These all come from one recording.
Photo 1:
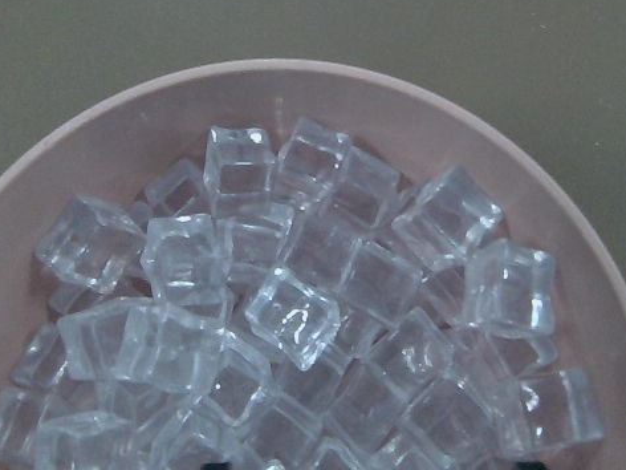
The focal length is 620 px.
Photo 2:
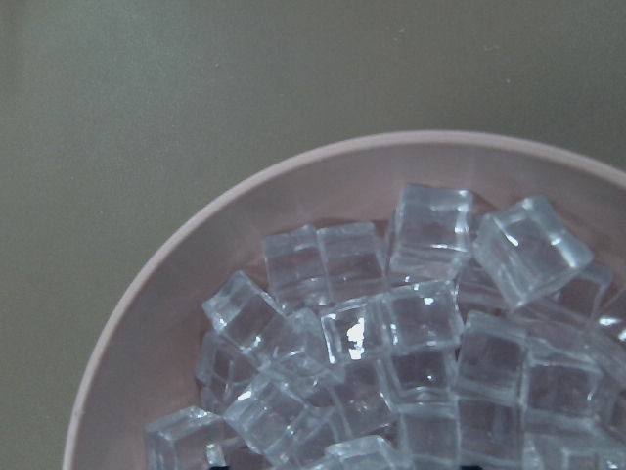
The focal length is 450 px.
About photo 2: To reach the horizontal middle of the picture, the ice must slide left.
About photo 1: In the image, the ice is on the left.
